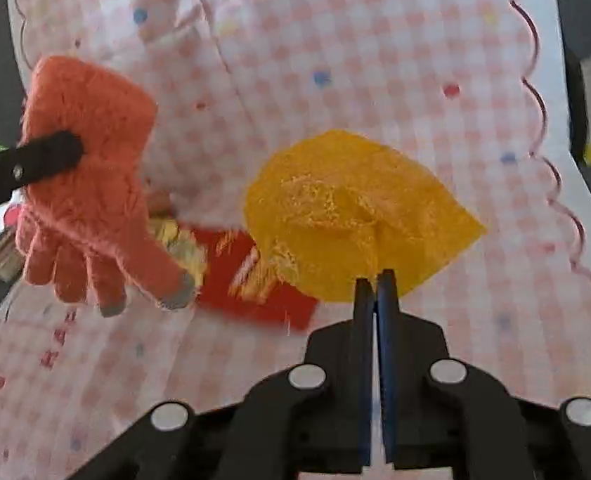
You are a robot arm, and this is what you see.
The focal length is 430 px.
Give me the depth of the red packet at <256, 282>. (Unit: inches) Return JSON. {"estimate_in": 12.3}
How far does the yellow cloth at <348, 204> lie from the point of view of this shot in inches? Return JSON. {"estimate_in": 5.1}
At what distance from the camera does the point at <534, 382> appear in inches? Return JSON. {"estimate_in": 8.2}
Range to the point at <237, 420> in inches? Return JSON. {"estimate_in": 2.8}
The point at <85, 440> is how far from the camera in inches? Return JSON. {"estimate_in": 9.9}
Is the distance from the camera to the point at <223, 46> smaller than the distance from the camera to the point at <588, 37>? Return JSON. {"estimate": false}
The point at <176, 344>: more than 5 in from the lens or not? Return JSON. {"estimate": true}
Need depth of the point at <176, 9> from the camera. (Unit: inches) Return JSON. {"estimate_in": 13.7}
